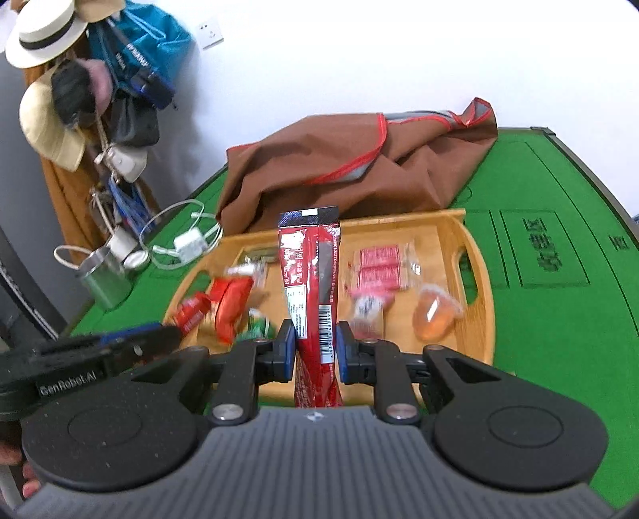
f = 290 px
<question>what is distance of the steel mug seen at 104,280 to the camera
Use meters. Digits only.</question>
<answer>0.432</answer>
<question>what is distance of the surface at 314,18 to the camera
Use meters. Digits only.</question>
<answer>0.604</answer>
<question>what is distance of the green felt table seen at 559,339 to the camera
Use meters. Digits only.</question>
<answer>0.203</answer>
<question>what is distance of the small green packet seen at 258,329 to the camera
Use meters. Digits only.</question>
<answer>0.277</answer>
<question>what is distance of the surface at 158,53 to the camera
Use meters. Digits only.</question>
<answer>0.645</answer>
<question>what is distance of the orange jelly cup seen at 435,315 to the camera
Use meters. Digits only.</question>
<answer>0.236</answer>
